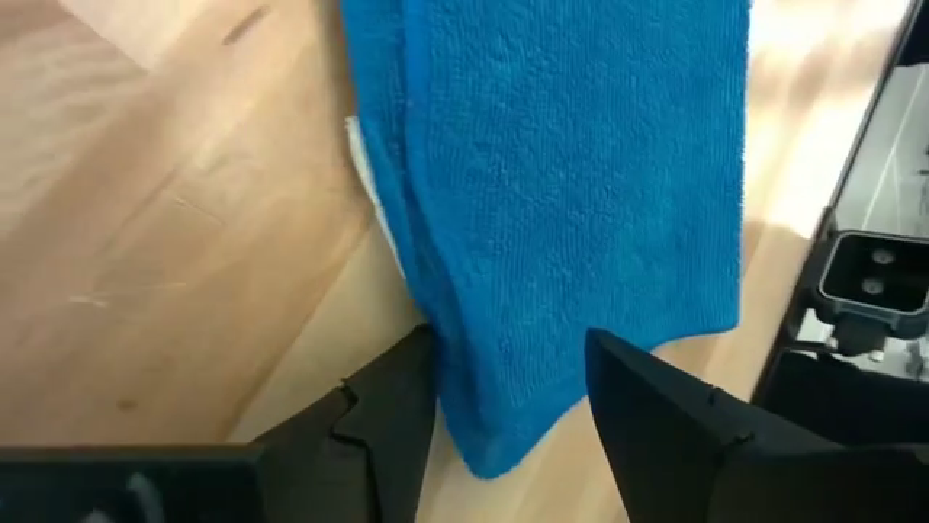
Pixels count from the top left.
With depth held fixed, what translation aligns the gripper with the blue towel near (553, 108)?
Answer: 0.008 metres to the right, 0.053 metres up.
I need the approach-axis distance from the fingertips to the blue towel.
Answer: 0.011 metres.
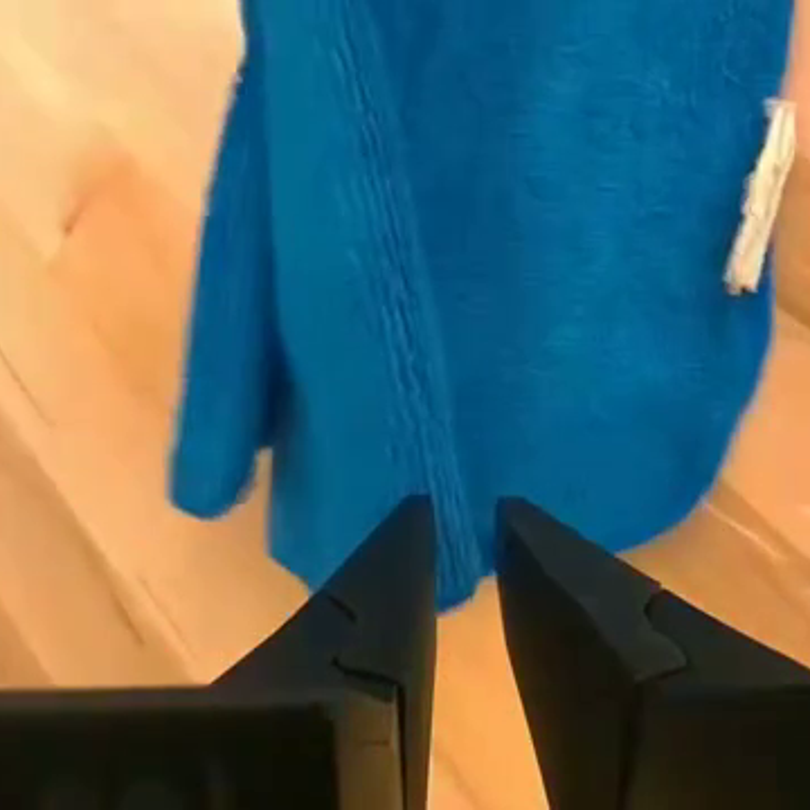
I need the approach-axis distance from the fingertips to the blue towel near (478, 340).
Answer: 0.045 metres.
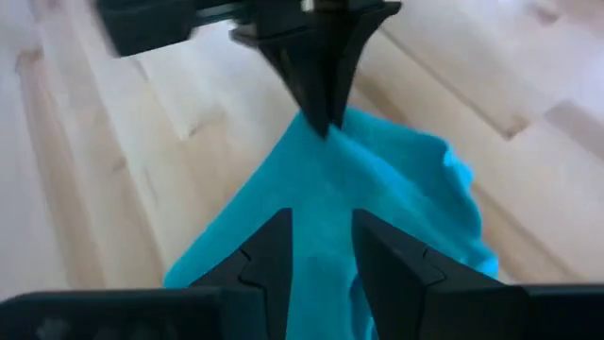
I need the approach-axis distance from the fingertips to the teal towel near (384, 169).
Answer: 0.078 metres.
